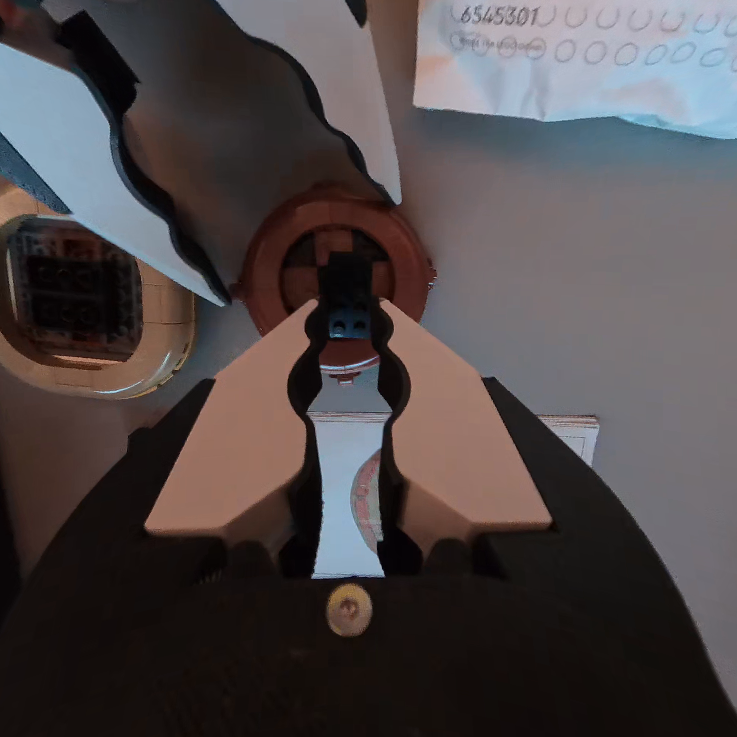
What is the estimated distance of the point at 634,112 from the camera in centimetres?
13.3

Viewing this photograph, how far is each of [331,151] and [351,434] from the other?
13.7 cm

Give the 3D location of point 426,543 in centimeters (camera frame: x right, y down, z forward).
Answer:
(1.0, 3.1, 7.6)

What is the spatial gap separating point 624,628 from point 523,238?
15.7 cm

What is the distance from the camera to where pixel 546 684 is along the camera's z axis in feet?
0.158

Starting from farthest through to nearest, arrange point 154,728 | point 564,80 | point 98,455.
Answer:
point 98,455 > point 564,80 > point 154,728

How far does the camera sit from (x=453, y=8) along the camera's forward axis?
0.120 metres

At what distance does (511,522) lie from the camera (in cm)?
6.8

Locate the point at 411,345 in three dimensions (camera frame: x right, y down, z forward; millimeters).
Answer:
(11, -7, 107)

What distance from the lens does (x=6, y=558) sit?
231 millimetres

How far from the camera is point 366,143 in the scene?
12.1 centimetres

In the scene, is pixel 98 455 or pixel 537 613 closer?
pixel 537 613

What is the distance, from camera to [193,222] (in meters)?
0.174

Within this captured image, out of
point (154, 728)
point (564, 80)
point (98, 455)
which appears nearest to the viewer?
point (154, 728)

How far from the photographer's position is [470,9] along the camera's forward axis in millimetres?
119

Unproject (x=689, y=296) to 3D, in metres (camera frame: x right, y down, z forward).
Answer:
(0.147, -0.035, 0.185)

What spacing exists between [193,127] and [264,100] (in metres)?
0.033

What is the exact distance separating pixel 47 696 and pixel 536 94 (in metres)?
0.185

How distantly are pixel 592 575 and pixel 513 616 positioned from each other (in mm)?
17

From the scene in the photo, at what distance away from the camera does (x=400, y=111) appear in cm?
15.9

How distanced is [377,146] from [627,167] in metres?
0.118

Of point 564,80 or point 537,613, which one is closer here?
point 537,613
